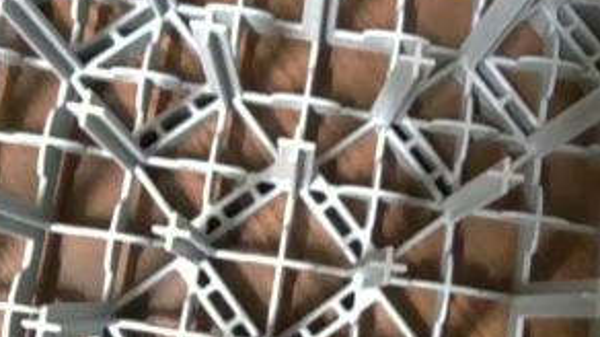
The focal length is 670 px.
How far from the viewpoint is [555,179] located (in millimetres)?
319

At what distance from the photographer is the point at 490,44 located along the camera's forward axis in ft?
0.974

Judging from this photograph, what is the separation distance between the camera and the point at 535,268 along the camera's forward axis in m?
0.311

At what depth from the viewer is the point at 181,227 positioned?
282 millimetres

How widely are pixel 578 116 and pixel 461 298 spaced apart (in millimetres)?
96

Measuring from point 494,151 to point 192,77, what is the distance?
148mm

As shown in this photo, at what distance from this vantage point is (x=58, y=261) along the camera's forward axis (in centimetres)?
31.0

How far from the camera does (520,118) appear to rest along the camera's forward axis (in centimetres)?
32.1

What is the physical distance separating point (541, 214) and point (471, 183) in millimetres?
70

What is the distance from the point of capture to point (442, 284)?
0.295m

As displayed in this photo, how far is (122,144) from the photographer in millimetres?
298

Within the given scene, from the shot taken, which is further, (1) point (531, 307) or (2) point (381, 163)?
(2) point (381, 163)

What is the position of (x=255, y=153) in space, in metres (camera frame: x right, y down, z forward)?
(-0.021, -0.007, 0.317)

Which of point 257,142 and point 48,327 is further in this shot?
point 257,142

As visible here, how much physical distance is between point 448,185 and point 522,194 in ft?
0.118

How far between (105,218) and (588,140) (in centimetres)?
23.3

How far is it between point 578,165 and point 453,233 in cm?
7.2

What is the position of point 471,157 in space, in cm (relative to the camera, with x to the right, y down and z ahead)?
(8.1, -0.5, 31.6)

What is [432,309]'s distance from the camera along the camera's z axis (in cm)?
30.4

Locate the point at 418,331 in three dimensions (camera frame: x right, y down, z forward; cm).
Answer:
(5.4, 7.5, 30.2)
